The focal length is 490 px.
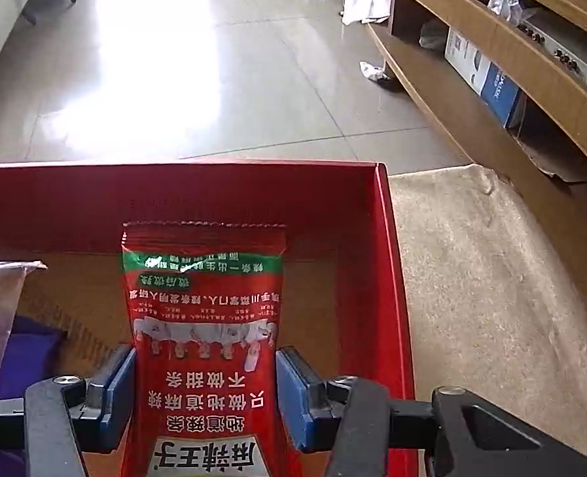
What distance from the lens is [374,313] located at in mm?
225

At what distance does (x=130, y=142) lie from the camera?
829 millimetres

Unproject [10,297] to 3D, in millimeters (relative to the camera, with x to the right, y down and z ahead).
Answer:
(-109, 23, 167)

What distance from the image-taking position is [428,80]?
0.759 m

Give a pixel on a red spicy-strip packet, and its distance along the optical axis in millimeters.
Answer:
[205, 348], 129 millimeters

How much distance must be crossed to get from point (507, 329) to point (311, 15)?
120.1cm

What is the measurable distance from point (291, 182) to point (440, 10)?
53.2cm

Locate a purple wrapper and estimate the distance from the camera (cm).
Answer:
(28, 361), 22.5 cm

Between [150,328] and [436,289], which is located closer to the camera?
[150,328]

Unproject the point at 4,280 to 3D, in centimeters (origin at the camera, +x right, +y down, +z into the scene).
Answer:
(-11.0, 1.6, 16.3)

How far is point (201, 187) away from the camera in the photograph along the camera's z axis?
0.258 meters

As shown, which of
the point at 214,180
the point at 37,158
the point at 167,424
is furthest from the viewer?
the point at 37,158

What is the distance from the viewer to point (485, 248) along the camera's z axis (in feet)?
0.984

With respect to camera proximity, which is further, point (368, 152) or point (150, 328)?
point (368, 152)

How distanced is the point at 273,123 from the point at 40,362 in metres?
0.714

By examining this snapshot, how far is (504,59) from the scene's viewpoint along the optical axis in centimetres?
52.3

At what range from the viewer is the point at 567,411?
0.744 ft

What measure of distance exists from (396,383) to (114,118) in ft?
2.809

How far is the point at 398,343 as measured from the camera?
183mm
